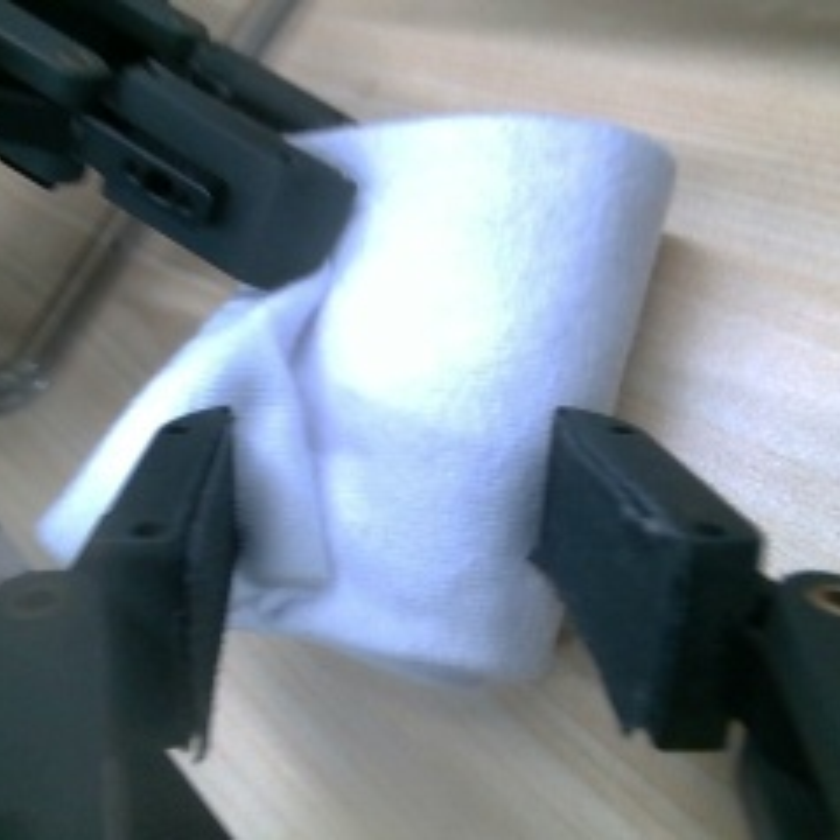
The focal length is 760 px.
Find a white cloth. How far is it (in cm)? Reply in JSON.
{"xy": [477, 316], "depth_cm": 11.2}
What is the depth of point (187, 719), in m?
0.07
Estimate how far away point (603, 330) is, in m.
0.11
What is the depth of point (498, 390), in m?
0.10
